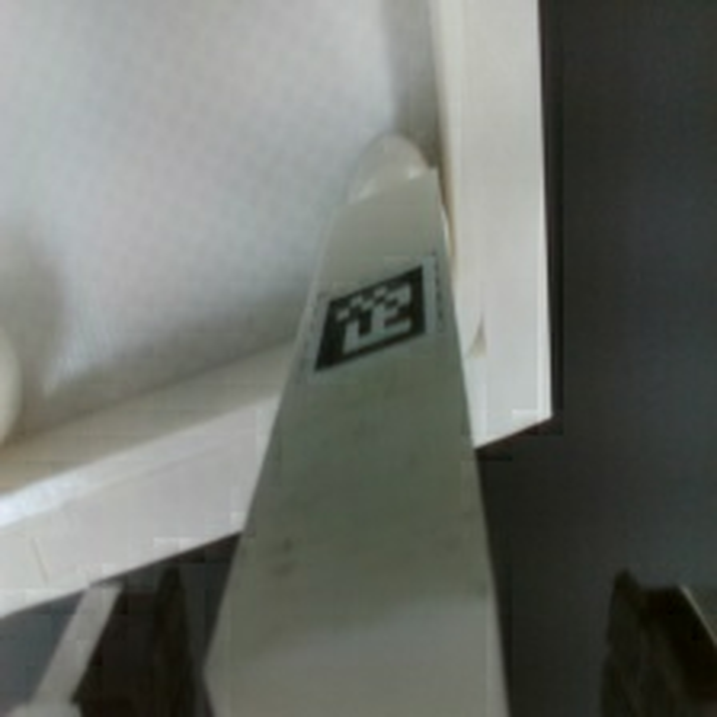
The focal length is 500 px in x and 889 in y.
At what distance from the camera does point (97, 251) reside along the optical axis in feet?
0.622

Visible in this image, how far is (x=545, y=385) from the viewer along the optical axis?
0.177m

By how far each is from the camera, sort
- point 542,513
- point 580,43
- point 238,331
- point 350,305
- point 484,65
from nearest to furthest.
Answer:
point 350,305 → point 484,65 → point 580,43 → point 238,331 → point 542,513

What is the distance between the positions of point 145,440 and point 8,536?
0.186ft

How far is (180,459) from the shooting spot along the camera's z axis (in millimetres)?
180

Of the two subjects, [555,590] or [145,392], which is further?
[555,590]

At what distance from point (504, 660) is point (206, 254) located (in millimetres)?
173

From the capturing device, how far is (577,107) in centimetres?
18.2

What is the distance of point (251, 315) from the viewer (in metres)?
0.196

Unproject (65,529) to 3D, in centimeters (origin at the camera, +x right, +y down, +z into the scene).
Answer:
(-10.9, 3.6, 18.5)

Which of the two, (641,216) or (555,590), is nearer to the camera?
(641,216)

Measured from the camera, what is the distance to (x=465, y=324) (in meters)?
0.170

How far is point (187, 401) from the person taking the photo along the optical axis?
189 millimetres

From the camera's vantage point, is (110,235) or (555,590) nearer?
(110,235)

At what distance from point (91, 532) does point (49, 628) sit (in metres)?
0.078

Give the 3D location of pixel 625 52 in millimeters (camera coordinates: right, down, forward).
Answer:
(92, -59, 178)

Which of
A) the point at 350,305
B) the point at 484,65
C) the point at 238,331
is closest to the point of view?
the point at 350,305

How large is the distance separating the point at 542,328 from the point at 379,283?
0.261 ft

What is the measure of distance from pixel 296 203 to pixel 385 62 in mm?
43

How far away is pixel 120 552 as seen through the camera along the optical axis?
18.7 centimetres

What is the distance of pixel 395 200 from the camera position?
146 millimetres

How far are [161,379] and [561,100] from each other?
16.3cm

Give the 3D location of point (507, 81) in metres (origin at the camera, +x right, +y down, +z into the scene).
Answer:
(0.043, -0.046, 0.152)
